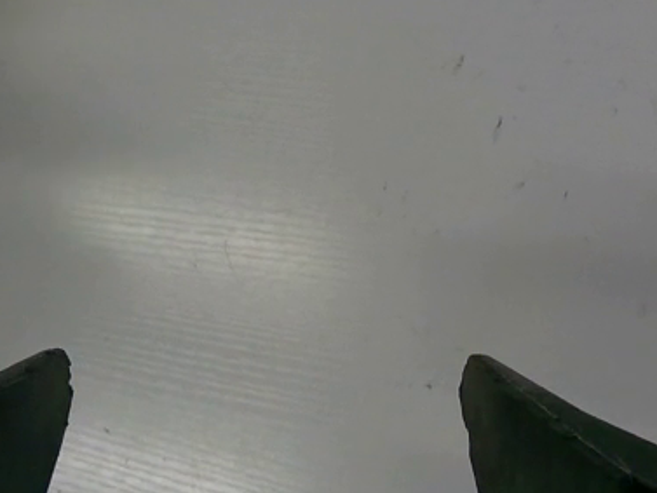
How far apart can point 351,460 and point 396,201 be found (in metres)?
0.12

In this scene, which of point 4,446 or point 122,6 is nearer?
point 4,446

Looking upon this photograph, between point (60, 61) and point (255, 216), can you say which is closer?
point (255, 216)

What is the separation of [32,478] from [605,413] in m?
0.25

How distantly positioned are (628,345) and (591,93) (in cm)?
11.4

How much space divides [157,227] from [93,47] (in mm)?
111

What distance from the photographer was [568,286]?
1.006 feet

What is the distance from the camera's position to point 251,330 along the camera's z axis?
332 millimetres

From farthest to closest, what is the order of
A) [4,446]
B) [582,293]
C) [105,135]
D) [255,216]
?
[105,135]
[255,216]
[582,293]
[4,446]

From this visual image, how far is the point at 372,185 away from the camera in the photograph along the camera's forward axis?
332 mm

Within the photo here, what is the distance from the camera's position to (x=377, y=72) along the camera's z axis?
34.0 cm

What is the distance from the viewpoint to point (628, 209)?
307 mm

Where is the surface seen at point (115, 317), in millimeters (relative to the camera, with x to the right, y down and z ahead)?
(-110, 37, 348)

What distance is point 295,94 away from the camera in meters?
0.35

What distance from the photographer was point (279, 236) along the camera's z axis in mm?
337

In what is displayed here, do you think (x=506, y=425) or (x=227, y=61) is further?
(x=227, y=61)

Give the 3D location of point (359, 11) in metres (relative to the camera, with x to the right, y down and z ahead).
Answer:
(0.015, -0.116, 0.347)

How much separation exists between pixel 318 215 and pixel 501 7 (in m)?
0.13

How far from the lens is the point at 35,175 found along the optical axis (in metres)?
0.37

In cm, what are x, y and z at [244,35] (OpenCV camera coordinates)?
(-4.4, -10.9, 35.7)

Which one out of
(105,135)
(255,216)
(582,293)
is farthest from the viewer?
(105,135)

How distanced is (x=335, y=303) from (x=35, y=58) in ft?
0.73

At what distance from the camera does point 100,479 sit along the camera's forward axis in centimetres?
33.6
